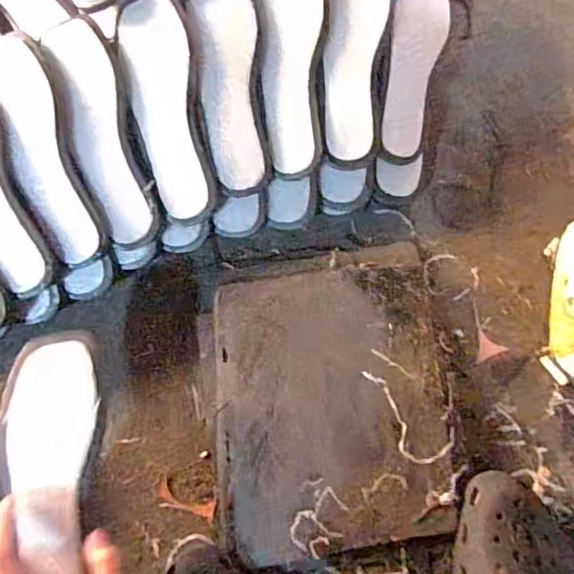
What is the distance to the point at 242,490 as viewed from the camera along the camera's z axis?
1.841ft

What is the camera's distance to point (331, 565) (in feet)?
1.826

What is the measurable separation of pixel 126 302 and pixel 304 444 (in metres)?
0.250

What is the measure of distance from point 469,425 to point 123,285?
41.3cm

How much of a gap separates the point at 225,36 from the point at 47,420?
17.00 inches

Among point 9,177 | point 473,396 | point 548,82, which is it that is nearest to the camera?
point 9,177

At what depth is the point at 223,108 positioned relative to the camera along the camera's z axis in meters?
0.579

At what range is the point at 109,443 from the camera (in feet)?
1.960

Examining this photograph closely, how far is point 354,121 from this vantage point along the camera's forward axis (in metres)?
0.606

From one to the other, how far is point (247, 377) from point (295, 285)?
11.5 centimetres

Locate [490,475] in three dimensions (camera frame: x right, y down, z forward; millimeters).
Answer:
(208, 192, 566)

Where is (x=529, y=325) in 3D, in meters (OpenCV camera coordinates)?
(0.286, 0.044, 0.643)

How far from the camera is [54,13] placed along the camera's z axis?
0.596 meters

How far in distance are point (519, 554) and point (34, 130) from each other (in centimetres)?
64.3

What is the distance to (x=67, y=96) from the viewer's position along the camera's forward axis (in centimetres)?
56.3

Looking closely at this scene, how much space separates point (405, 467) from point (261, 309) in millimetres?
223

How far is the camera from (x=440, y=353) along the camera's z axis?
1.997 ft

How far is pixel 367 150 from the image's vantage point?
0.618m

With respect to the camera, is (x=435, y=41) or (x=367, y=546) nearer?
(x=367, y=546)

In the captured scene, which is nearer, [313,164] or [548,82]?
[313,164]

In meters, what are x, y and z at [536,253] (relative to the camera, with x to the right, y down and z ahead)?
(0.302, -0.042, 0.656)

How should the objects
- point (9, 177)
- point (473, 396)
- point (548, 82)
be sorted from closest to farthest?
point (9, 177) → point (473, 396) → point (548, 82)
